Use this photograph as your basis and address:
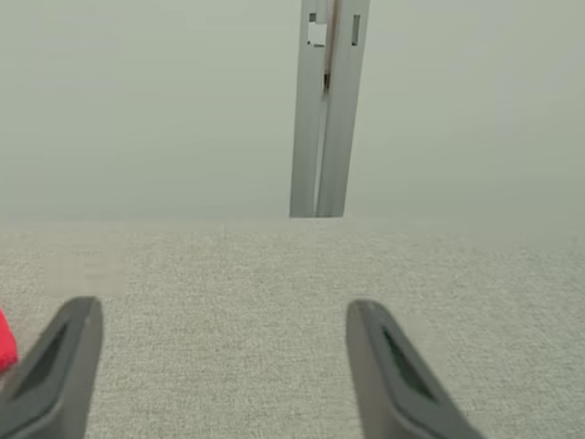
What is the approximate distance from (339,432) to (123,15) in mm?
602

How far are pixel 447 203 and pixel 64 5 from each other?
21.77 inches

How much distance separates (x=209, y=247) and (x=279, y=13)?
404mm

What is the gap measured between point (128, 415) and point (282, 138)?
57.9 cm

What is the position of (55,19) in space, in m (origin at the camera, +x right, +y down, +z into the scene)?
(-0.279, -0.238, 0.717)

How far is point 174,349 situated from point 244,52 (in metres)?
0.52

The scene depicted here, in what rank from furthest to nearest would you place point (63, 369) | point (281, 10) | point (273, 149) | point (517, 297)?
point (273, 149) → point (281, 10) → point (517, 297) → point (63, 369)

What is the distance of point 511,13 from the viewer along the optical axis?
801 mm

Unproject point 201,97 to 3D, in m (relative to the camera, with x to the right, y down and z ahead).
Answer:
(-0.115, -0.153, 0.782)

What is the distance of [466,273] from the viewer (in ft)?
1.44

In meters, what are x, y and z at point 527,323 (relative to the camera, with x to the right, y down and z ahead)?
(0.137, 0.062, 0.379)

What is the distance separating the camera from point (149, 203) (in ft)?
2.70

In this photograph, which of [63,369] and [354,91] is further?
[354,91]

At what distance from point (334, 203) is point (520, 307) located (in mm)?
484

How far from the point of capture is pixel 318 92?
80.5 centimetres

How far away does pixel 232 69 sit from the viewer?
0.78 meters

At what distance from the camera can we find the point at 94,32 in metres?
0.73

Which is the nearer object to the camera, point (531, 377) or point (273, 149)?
point (531, 377)

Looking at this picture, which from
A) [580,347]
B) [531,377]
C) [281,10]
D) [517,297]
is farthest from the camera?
[281,10]

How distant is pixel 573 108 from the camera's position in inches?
33.96

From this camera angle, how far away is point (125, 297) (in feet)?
1.24

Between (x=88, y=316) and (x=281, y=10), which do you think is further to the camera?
(x=281, y=10)

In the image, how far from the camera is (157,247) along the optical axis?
454 mm
